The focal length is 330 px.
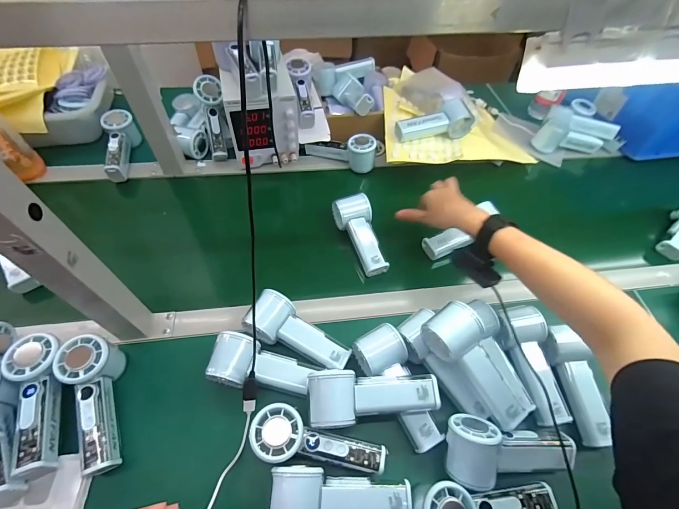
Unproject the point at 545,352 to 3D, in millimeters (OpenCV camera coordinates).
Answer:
(291, 139, 460)

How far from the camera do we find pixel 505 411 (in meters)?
0.39

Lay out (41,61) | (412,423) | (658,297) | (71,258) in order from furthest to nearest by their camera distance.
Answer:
1. (41,61)
2. (658,297)
3. (412,423)
4. (71,258)

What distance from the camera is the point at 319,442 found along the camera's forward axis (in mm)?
366

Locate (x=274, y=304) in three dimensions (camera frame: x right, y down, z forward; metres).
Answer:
(-0.089, 0.068, 0.447)

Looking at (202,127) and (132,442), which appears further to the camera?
(202,127)

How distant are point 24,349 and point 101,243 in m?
0.77

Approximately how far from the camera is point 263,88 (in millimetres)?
558

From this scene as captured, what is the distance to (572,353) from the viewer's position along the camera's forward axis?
0.44 metres

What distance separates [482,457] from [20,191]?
0.51m

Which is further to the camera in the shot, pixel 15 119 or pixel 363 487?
pixel 15 119

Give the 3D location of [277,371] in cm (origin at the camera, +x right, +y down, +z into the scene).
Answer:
(-8.1, 15.1, 42.0)

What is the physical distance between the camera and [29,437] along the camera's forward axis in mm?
354

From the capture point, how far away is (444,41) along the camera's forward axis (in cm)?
191.4

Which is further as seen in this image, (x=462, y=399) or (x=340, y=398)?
(x=462, y=399)

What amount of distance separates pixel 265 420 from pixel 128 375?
22.0 centimetres

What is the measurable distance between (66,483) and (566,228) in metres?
1.10

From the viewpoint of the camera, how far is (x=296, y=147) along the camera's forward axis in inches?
25.83

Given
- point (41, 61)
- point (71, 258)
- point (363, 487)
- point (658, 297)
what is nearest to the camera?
point (71, 258)

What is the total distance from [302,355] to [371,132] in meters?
0.51

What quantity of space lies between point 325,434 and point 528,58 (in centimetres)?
40.8

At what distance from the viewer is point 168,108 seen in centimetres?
61.3

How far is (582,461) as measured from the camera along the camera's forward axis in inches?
16.22
